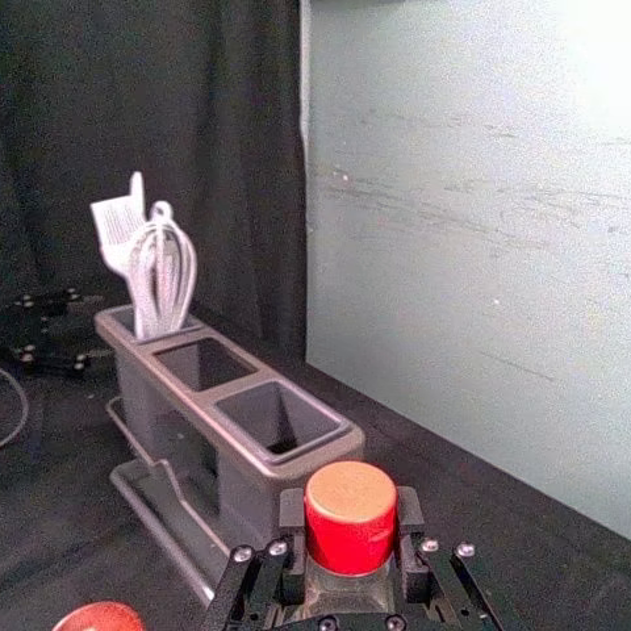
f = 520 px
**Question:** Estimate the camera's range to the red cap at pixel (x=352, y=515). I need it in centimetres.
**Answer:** 12.9

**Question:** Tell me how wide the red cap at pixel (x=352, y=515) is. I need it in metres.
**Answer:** 0.024

